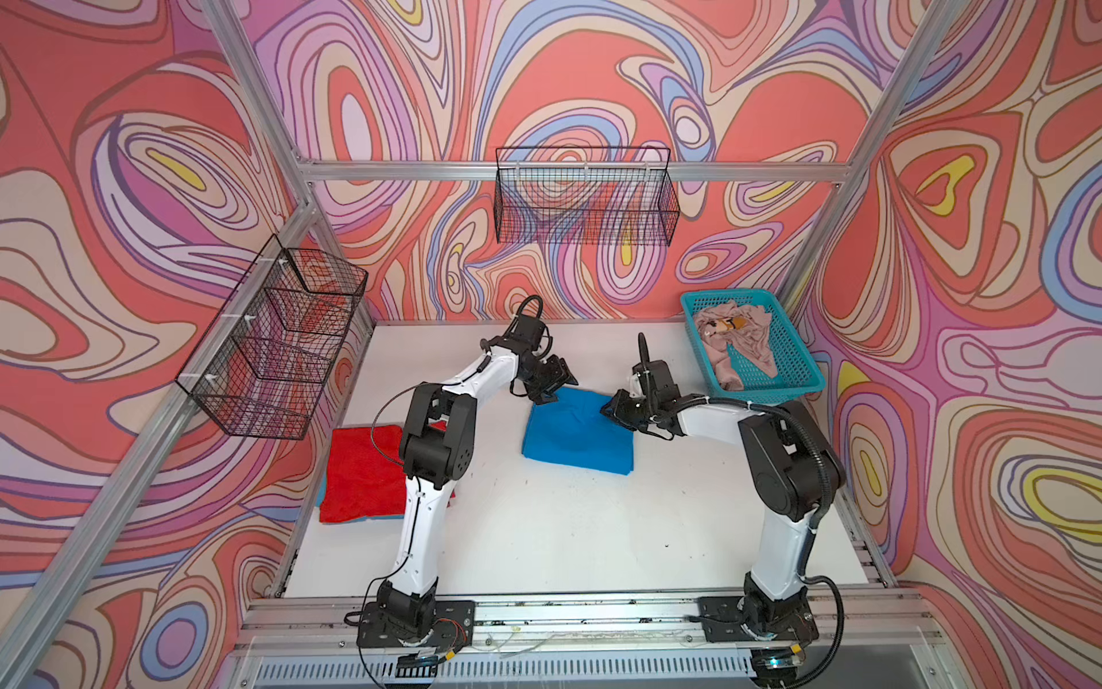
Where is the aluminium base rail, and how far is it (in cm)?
(517, 642), 73.8 cm
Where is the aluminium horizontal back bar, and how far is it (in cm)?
(309, 171), 90.7 cm
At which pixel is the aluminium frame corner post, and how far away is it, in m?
(937, 16), 0.720 m
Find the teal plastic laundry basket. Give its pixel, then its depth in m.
(749, 346), 1.175 m
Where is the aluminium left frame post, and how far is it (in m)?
(170, 420), 0.585 m
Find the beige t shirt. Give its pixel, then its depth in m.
(747, 328), 1.168 m
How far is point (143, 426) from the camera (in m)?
0.576
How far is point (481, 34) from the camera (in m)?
0.772
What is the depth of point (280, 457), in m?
0.871
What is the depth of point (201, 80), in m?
0.699
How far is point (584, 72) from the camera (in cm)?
81.5
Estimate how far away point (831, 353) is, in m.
1.023
